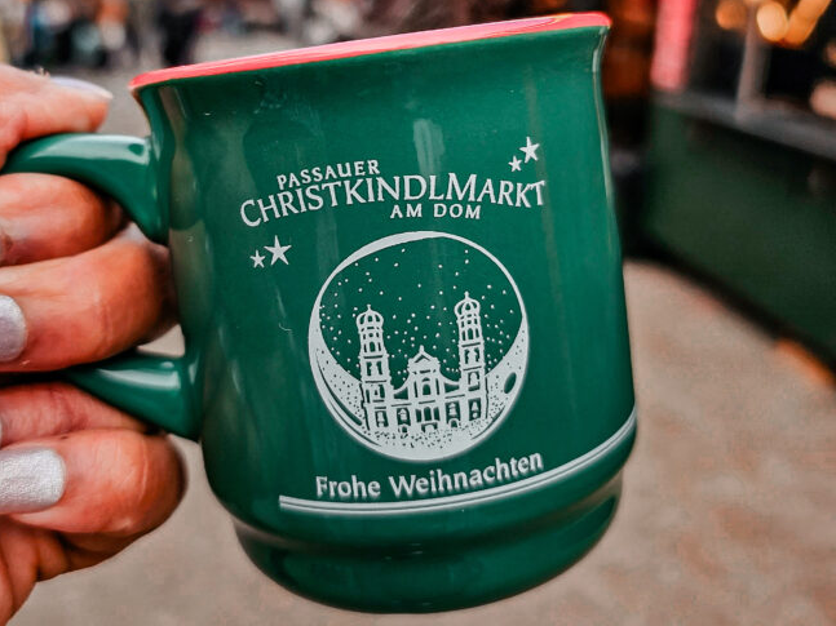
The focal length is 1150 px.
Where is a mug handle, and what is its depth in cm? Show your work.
Pixel: (140, 200)
Edge pixels: (84, 134), (167, 430)
Size in the image = sqrt((167 - 84)**2 + (430 - 134)**2) = 307 px
Actual size ~ 6.0 cm
Depth = focal length * actual size / size in the image = 1150 * 6.0 / 307 = 22.5 cm
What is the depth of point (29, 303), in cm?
22.0
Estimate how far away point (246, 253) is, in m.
0.194
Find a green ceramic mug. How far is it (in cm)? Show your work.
Pixel: (389, 306)
Edge pixels: (304, 52), (480, 602)
Size in the image = sqrt((480 - 304)**2 + (602 - 52)**2) = 577 px
Actual size ~ 9.6 cm
Depth = focal length * actual size / size in the image = 1150 * 9.6 / 577 = 19.1 cm
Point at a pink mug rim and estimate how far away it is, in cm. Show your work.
Pixel: (368, 45)
Edge pixels: (129, 81), (606, 17)
Size in the image = sqrt((606 - 129)**2 + (81 - 17)**2) = 481 px
Actual size ~ 7.5 cm
Depth = focal length * actual size / size in the image = 1150 * 7.5 / 481 = 17.9 cm
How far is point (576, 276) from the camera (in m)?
0.195
